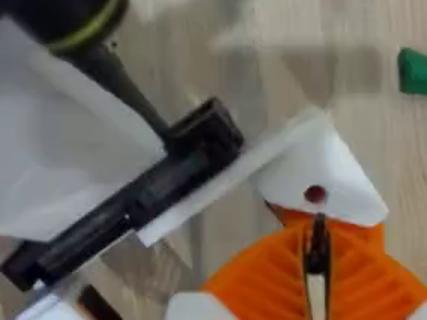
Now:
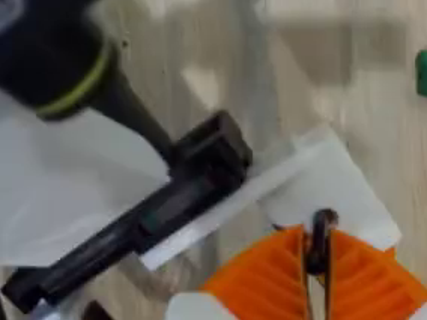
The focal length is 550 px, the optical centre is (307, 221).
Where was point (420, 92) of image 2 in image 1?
[402, 90]
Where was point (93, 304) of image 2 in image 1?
[89, 287]
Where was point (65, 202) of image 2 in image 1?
[66, 169]
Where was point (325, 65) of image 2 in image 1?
[310, 64]
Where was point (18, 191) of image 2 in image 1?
[22, 152]
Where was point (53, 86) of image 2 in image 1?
[64, 23]
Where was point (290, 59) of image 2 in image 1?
[276, 58]
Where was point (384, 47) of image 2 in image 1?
[366, 46]
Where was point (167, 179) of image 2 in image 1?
[162, 154]
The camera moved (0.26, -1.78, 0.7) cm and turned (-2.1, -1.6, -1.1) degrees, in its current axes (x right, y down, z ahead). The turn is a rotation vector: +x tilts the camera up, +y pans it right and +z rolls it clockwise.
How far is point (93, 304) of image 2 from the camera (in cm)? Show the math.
In image 1: (89, 287)
Lens distortion: small
Without the rotation = (89, 287) rotated by (2.1, 1.6, 1.1) degrees = (106, 262)
Disparity in y = 262 − 304 = -42 px
Pixels from centre = 262 − 221 = 41 px
Depth = (focal length × move down − pixels from centre × move ahead) / disparity = (550 × (-1.78) − 41 × 0.7) / (-42) = (-979 − 28.7) / (-42) = -1007.7 / (-42) = 24.0 cm
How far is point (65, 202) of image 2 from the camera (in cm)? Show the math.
In image 1: (66, 169)
Lens distortion: small
Without the rotation = (66, 169) rotated by (2.1, 1.6, 1.1) degrees = (84, 145)
Disparity in y = 145 − 202 = -57 px
Pixels from centre = 145 − 221 = -76 px
Depth = (focal length × move down − pixels from centre × move ahead) / disparity = (550 × (-1.78) − (-76) × 0.7) / (-57) = (-979 − (-53.2)) / (-57) = -925.8 / (-57) = 16.2 cm
